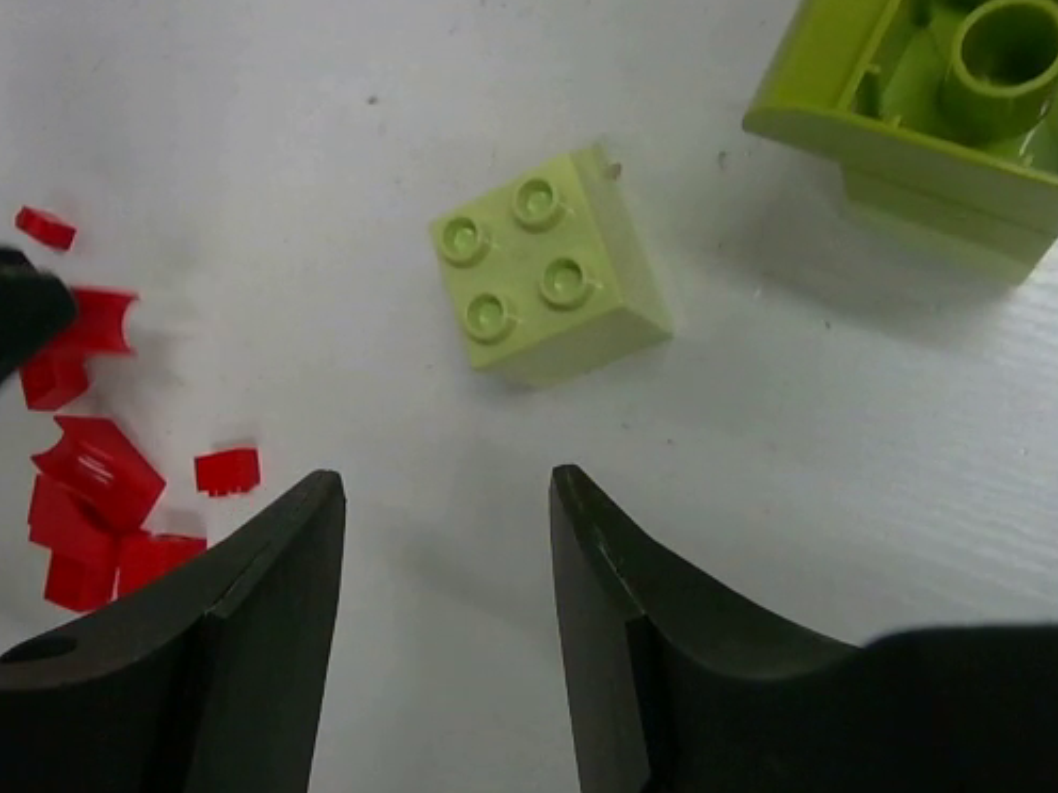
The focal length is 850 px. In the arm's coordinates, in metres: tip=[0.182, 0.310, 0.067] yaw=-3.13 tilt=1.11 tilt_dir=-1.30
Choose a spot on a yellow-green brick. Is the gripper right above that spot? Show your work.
Yellow-green brick: at (549, 284)
Where the gripper would land: (544, 492)
Gap right in the image ≈ 0.019 m
Gap up in the image ≈ 0.036 m
Image right, in the arm's axes = (cos(yaw), sin(yaw)) = (cos(-3.13), sin(-3.13)) = (-1.000, -0.012)
Image up, in the arm's axes = (-sin(yaw), cos(yaw)) = (0.012, -1.000)
Move = gap right × image right + gap up × image up = 0.019 × (-1.000, -0.012) + 0.036 × (0.012, -1.000) = (-0.019, -0.036) m
New position = tip + move = (0.182, 0.310) + (-0.019, -0.036) = (0.163, 0.274) m
Length of the move = √((-0.019)² + (-0.036)²) = 0.041 m
Lined up (within 0.02 m)? 0.041 ≥ 0.02, so no
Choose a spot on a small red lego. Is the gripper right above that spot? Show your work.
Small red lego: at (227, 472)
Where the gripper would land: (544, 492)
Gap right in the image ≈ -0.086 m
Gap up in the image ≈ 0.008 m
Image right, in the arm's axes = (cos(yaw), sin(yaw)) = (cos(-3.13), sin(-3.13)) = (-1.000, -0.012)
Image up, in the arm's axes = (-sin(yaw), cos(yaw)) = (0.012, -1.000)
Move = gap right × image right + gap up × image up = -0.086 × (-1.000, -0.012) + 0.008 × (0.012, -1.000) = (0.086, -0.007) m
New position = tip + move = (0.182, 0.310) + (0.086, -0.007) = (0.268, 0.303) m
Length of the move = √(0.086² + (-0.007)²) = 0.086 m
Lined up (within 0.02 m)? 0.086 ≥ 0.02, so no
